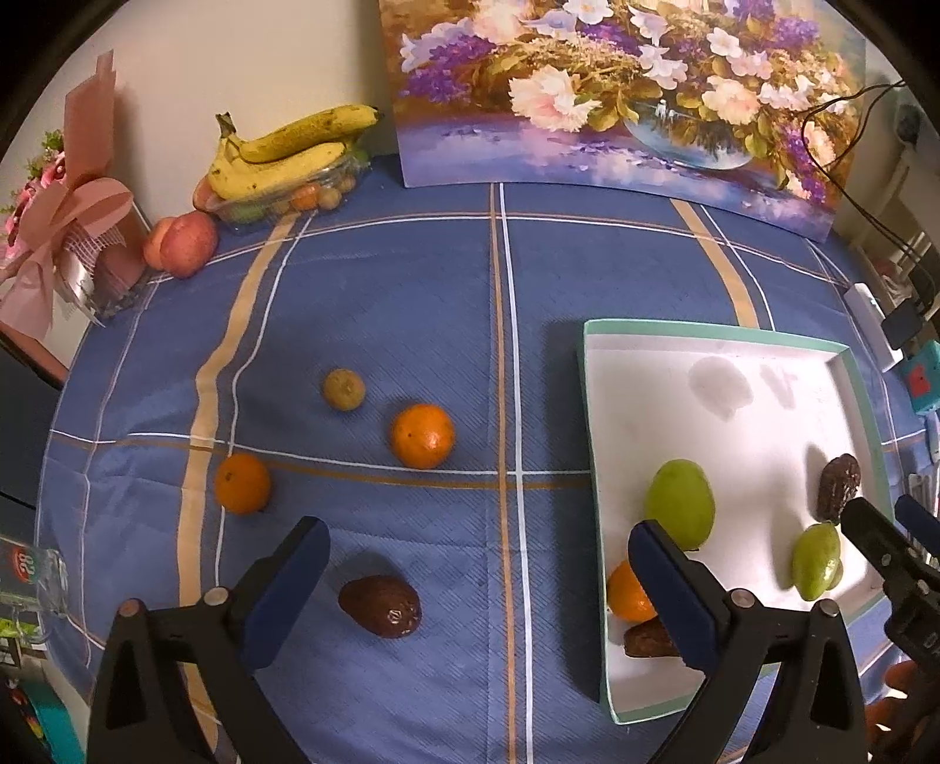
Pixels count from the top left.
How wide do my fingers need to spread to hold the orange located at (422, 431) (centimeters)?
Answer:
3.5 cm
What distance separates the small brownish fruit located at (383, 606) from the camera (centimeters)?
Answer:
15.3 cm
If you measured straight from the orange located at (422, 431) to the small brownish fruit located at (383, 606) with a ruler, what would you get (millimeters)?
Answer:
93 mm
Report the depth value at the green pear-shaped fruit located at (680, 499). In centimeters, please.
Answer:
15.7 cm
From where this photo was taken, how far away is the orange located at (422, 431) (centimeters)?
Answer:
19.0 cm
